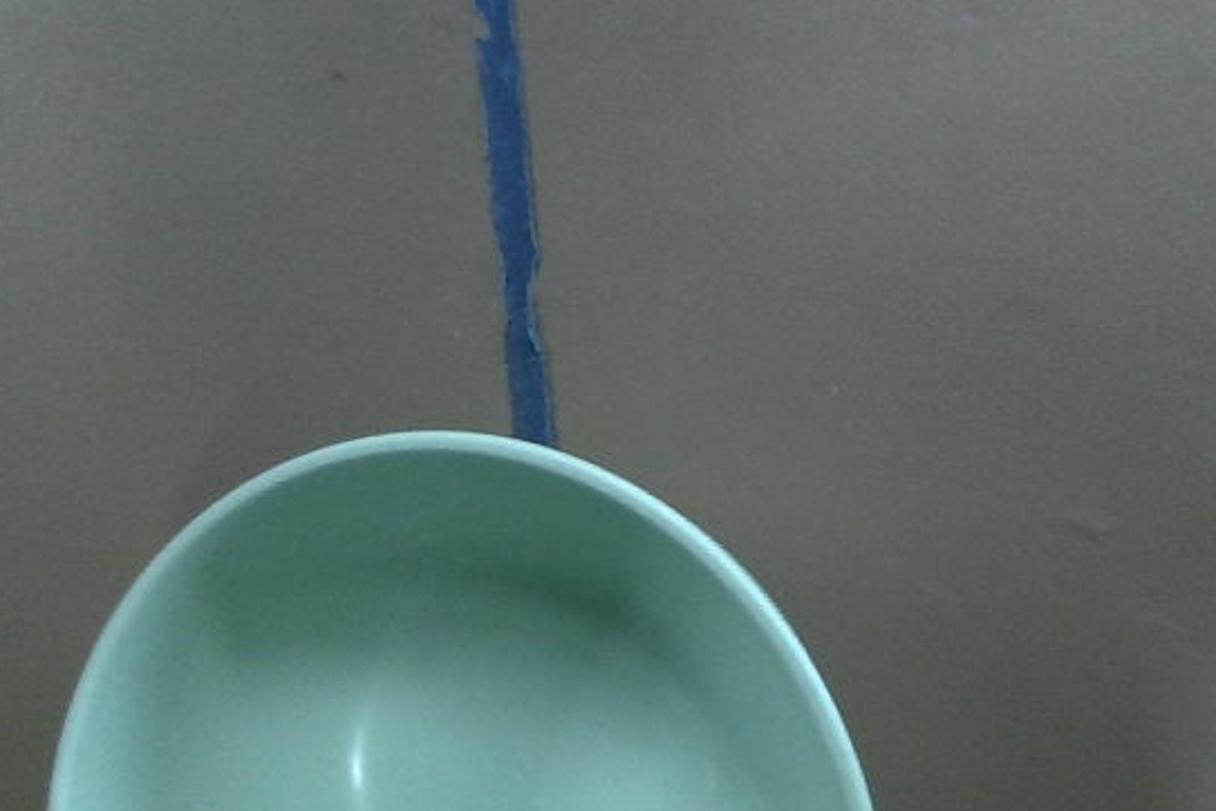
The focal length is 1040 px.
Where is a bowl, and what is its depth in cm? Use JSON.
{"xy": [428, 655], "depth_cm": 20.4}
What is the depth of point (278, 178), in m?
0.234
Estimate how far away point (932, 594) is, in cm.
20.1
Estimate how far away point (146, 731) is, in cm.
17.9
